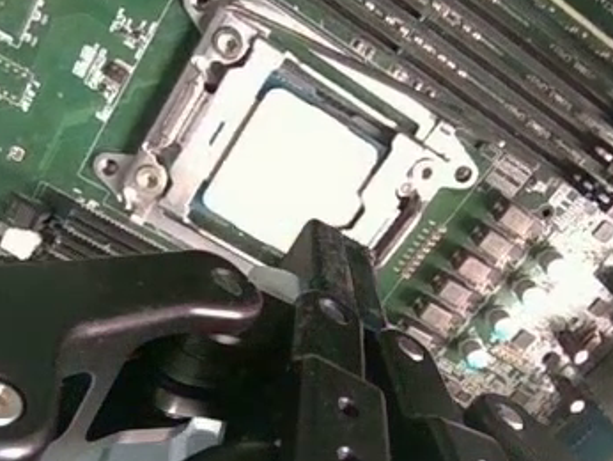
How wide is the cpu @ [286, 162], so I know how far to open the claw (cm)?
4

